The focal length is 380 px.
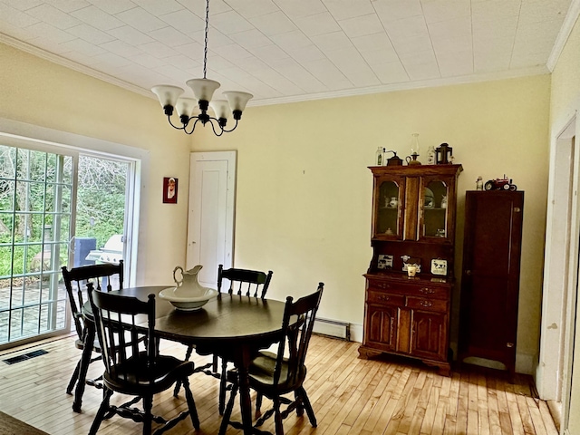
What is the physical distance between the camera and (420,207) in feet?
12.3

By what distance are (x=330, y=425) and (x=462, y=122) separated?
3.11 m

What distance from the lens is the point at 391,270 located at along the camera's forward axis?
4.09 m

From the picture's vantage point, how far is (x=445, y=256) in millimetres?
3871

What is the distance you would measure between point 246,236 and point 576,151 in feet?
12.0

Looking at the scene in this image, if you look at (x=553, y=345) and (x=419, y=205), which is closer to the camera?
(x=553, y=345)

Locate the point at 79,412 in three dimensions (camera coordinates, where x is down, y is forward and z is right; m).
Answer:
(1.34, 2.62, -1.44)

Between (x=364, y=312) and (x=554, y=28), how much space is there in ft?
9.33

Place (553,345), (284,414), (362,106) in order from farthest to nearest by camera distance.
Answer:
(362,106) > (553,345) > (284,414)

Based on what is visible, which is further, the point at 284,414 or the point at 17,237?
the point at 17,237

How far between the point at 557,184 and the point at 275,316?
2.50 m

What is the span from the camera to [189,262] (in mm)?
5492

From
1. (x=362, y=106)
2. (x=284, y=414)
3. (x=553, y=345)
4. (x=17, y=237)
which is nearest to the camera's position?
(x=284, y=414)

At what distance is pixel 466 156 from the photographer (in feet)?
12.8

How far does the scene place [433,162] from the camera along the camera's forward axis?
3.87m

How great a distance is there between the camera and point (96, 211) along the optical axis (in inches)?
176

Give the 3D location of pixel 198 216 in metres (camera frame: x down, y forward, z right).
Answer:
(-0.02, 5.45, -1.31)

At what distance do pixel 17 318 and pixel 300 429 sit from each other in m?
2.97

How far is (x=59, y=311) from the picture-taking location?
13.4 ft

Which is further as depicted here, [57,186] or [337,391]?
[57,186]

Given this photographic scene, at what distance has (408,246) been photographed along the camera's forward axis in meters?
4.05

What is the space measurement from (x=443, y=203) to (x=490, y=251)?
606 millimetres

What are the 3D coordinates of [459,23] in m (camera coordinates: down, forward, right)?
(-1.44, 2.83, 1.26)
